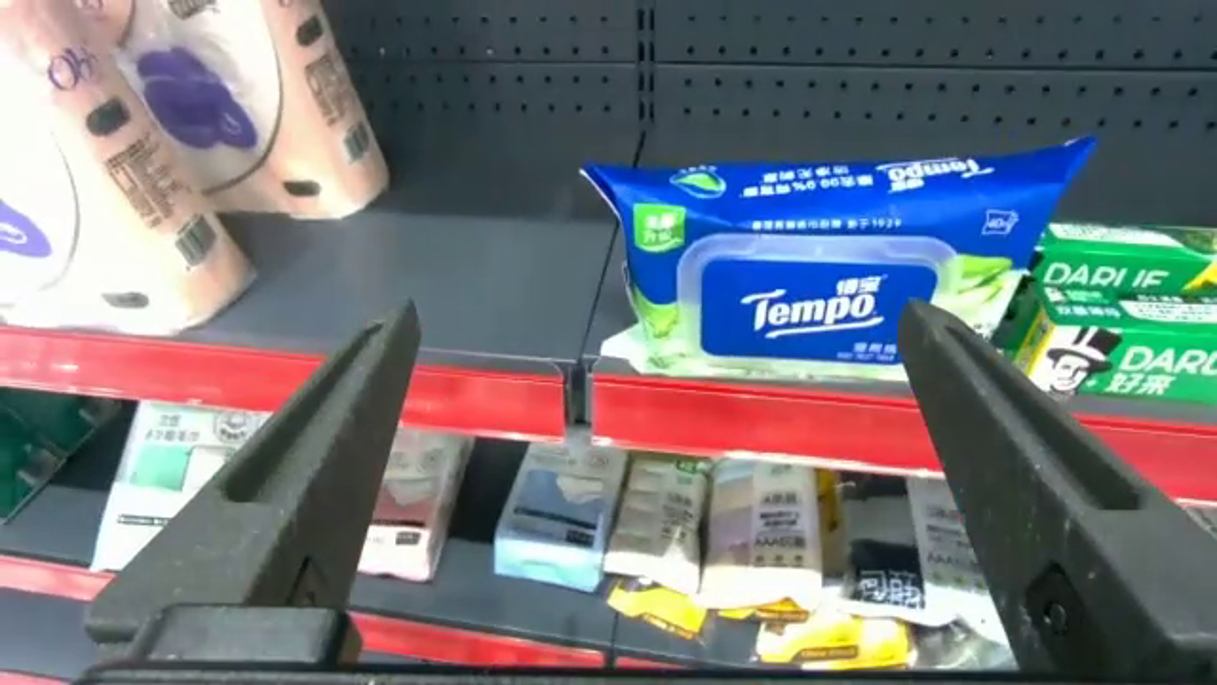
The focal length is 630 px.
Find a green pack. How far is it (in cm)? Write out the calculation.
Pixel: (1113, 343)
Opposite edges: (1115, 395), (1120, 296)
Span in pixels = sqrt((1120 - 1115)^2 + (395 - 296)^2) = 99 px
True span ≈ 4.7 cm
Distance from the camera = focal length * true span / span in pixels = 630 * 4.7 / 99 = 29.9 cm
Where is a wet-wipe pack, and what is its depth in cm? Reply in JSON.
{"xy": [784, 254], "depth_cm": 27.1}
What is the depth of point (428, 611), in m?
0.662
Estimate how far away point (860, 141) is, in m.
0.515
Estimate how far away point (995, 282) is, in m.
0.266
